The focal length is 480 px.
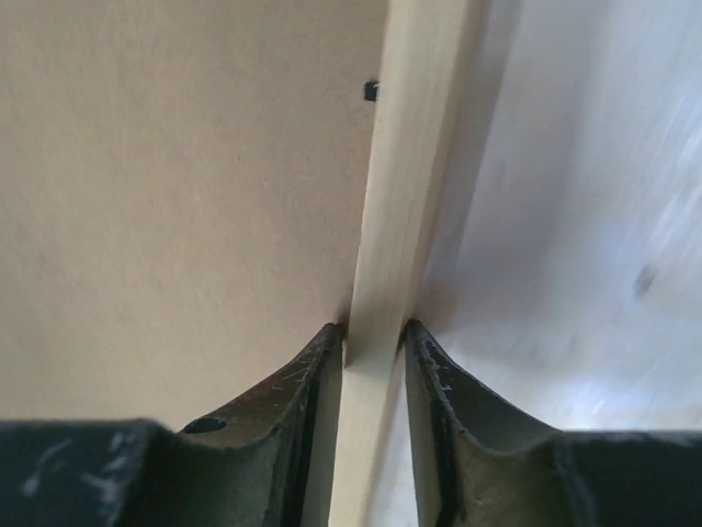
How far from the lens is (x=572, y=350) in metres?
0.13

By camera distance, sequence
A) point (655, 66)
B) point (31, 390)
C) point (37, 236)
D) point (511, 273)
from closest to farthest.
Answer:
point (655, 66) < point (511, 273) < point (37, 236) < point (31, 390)

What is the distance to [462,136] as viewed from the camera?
0.11 m

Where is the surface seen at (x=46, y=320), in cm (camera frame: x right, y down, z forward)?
(-14.6, 2.7, 23.8)

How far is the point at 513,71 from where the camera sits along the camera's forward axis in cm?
10.1

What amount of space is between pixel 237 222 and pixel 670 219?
4.72 inches

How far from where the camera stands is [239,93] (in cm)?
13.0

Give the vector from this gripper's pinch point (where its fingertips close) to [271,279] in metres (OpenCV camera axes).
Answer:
(-0.033, -0.016, 0.012)

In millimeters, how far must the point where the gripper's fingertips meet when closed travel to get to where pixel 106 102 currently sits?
108

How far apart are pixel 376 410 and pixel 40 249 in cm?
15.8

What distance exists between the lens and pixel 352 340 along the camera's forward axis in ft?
0.49

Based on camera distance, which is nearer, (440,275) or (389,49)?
(389,49)

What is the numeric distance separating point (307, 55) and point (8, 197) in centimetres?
15.3

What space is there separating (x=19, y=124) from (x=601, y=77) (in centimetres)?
18.7

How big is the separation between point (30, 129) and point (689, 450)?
20.6 centimetres

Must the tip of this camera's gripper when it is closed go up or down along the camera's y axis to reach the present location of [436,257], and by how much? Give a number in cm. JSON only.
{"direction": "up", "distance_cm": 2.3}

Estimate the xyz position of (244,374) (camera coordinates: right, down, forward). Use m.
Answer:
(-0.042, 0.045, 0.193)

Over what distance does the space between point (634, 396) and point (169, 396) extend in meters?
0.19

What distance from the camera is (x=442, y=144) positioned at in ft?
0.37

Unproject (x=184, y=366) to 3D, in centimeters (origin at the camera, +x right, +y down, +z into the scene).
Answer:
(-7.0, 4.4, 20.7)

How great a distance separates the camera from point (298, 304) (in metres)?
0.16

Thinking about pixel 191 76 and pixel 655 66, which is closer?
pixel 655 66

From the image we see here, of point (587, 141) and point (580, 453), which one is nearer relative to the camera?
point (580, 453)

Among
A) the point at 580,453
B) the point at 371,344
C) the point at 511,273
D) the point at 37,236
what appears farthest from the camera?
the point at 37,236

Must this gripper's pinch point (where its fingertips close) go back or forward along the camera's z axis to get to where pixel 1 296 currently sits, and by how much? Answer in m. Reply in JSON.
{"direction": "forward", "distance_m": 0.095}

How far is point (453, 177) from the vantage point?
11.8 centimetres

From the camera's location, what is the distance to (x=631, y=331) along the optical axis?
11.9 centimetres
